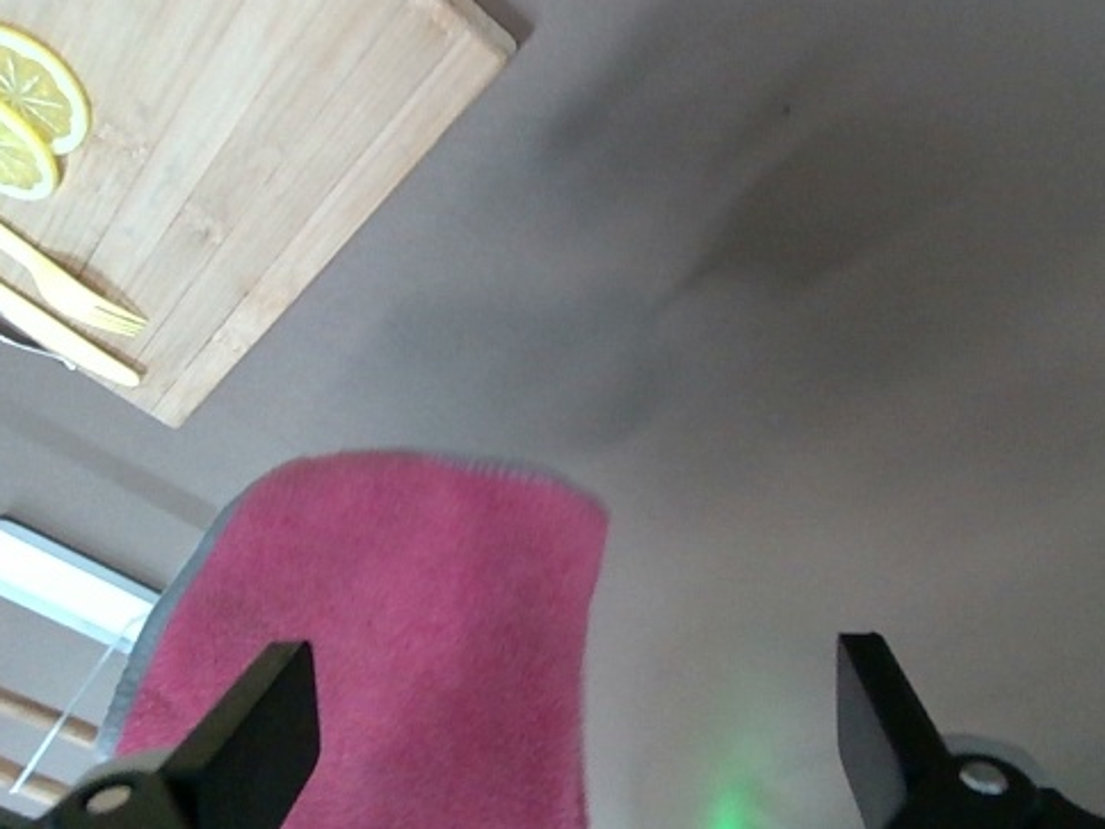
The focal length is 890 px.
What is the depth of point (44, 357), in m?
0.498
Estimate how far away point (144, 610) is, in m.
0.660
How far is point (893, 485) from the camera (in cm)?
44.6
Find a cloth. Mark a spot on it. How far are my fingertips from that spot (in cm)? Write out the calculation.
Where the fingertips would meet: at (582, 649), depth ≈ 16.4 cm
Cloth: at (434, 576), depth ≈ 24.2 cm
Forward = object depth − fingertip depth = 24.2 − 16.4 = 7.8 cm
Right of the fingertips ≈ -4.6 cm
Down from the fingertips ≈ 0.9 cm
Distance = √(forward² + right² + down²) = √(7.8² + (-4.6)² + 0.9²) = 9.1 cm
